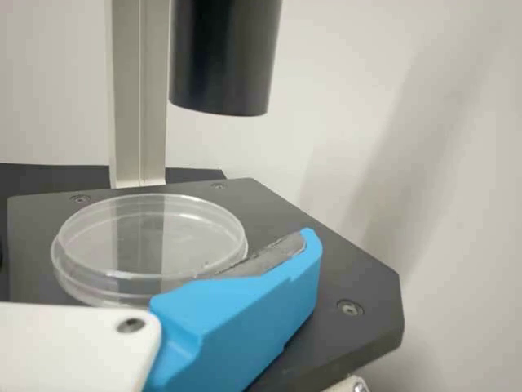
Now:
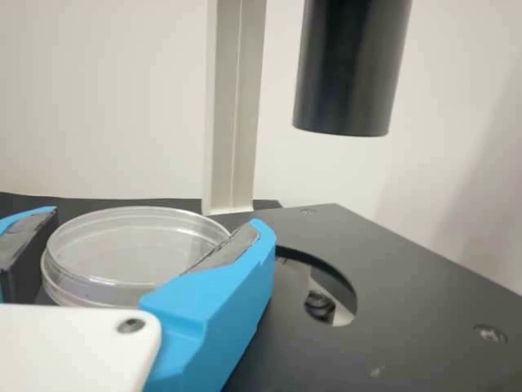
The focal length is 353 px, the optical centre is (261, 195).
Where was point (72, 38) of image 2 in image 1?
out of view
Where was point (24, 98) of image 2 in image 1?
out of view
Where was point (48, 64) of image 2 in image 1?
out of view
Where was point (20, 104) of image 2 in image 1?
out of view
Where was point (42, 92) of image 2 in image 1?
out of view
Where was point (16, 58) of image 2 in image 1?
out of view
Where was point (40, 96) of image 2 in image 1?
out of view
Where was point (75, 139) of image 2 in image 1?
out of view
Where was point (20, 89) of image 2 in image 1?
out of view
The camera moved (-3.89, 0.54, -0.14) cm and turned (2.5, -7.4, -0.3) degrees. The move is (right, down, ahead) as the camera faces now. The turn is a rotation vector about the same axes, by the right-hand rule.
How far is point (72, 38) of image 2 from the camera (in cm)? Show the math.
Match in image 1: out of view, so can't triangulate
Estimated depth ≈ 67.1 cm
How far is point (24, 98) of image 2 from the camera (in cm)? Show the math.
Match in image 1: out of view, so can't triangulate
Estimated depth ≈ 70.1 cm
